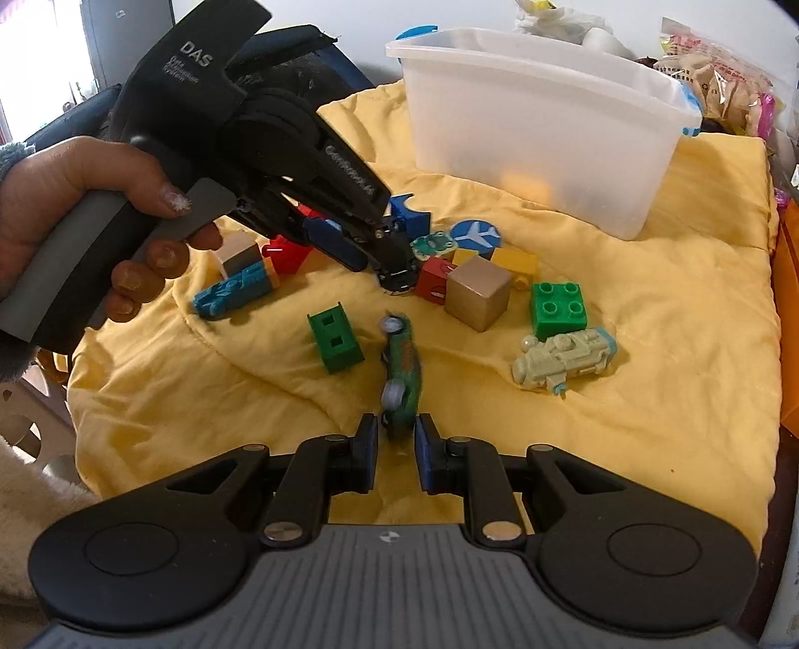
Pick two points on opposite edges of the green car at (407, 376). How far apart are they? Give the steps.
True size ≈ 1.4 cm
Endpoints: (387, 377), (421, 376)
Size in pixels = sqrt((421 - 387)^2 + (377 - 376)^2) = 34 px
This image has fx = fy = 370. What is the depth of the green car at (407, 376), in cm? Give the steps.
Depth = focal length * true size / size in pixels = 370 * 1.4 / 34 = 15.2 cm
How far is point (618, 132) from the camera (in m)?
0.21
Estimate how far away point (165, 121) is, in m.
0.11
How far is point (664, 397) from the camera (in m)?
0.17
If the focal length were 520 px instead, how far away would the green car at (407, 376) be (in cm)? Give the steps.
Depth = focal length * true size / size in pixels = 520 * 1.4 / 34 = 21.4 cm
